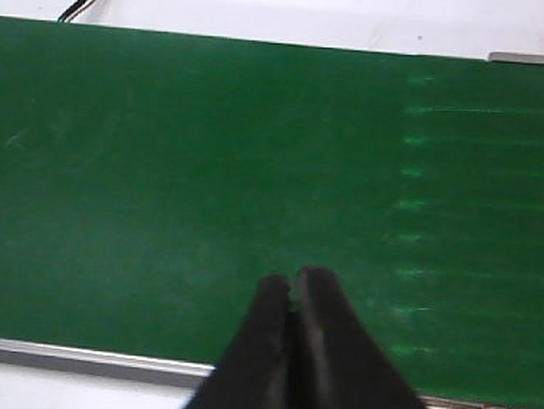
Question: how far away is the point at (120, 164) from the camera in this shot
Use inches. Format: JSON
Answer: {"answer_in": 12}

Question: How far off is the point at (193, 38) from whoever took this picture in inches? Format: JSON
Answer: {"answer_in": 13}

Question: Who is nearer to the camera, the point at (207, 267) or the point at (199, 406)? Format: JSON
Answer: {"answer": "point at (199, 406)"}

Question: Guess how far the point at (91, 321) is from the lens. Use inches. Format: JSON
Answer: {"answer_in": 11}

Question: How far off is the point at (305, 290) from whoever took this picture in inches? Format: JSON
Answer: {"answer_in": 4}

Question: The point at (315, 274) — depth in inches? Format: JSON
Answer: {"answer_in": 5}

